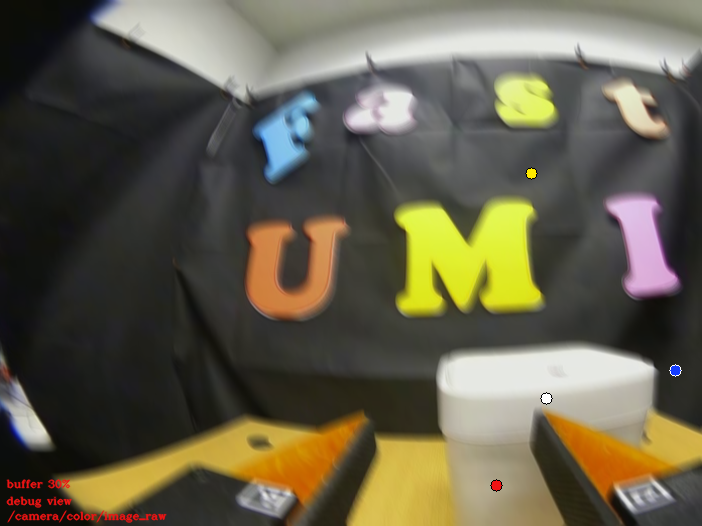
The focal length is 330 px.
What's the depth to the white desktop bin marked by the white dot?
16.4 centimetres.

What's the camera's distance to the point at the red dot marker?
16.9 centimetres.

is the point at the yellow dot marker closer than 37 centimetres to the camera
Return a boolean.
False

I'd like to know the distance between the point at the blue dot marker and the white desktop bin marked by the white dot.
71.3 centimetres.

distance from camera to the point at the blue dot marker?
43.3 centimetres.

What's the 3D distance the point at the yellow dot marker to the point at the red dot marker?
77.0 centimetres.

